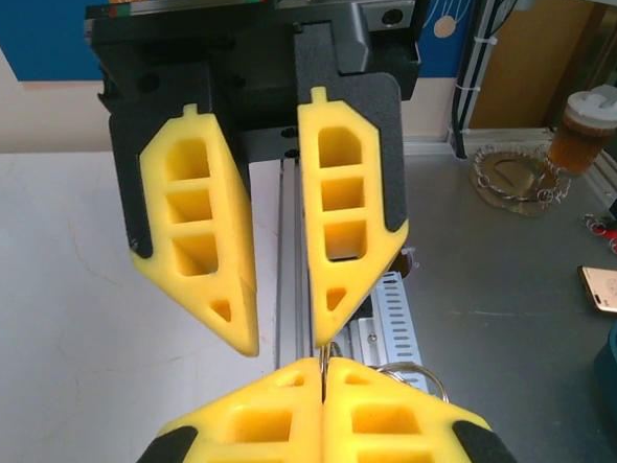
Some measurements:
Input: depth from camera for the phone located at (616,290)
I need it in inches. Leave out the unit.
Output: 21
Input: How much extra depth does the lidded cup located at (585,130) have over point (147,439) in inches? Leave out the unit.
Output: 9
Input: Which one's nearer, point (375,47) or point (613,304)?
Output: point (375,47)
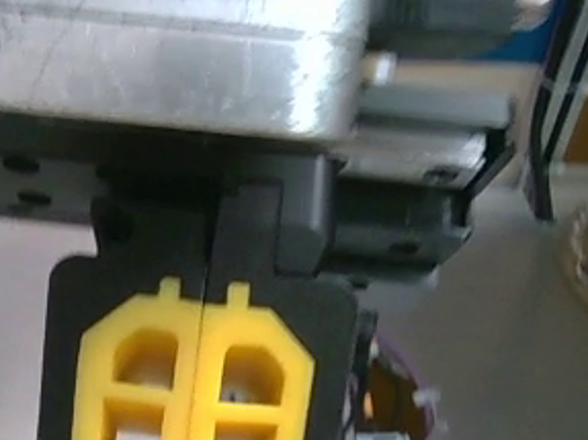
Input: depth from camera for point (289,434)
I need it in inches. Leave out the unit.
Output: 5
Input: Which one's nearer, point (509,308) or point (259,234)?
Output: point (259,234)
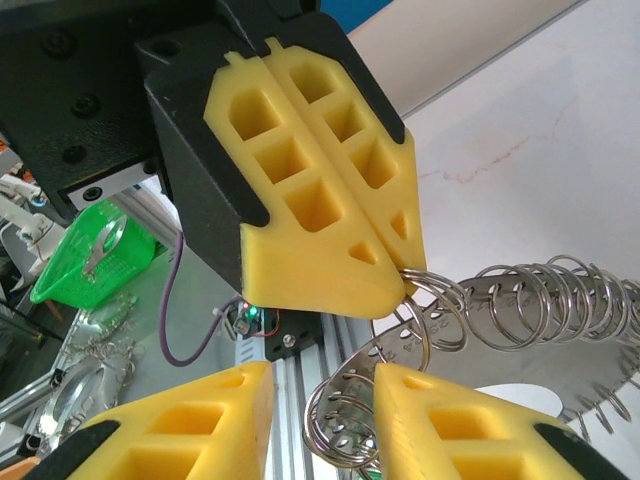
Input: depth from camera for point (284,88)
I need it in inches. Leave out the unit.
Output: 3
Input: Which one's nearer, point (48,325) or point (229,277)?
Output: point (229,277)
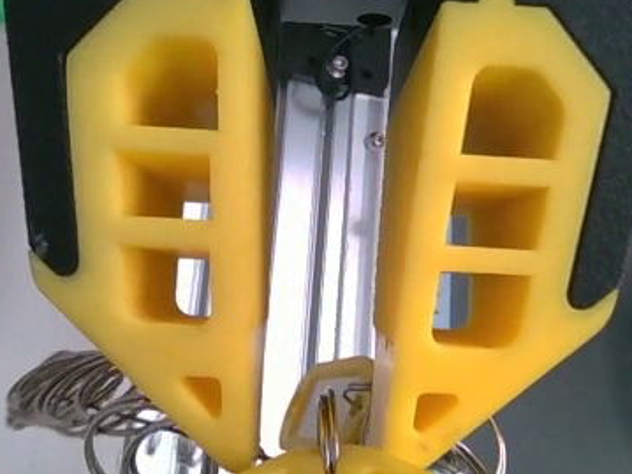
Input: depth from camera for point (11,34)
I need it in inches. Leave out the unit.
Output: 3
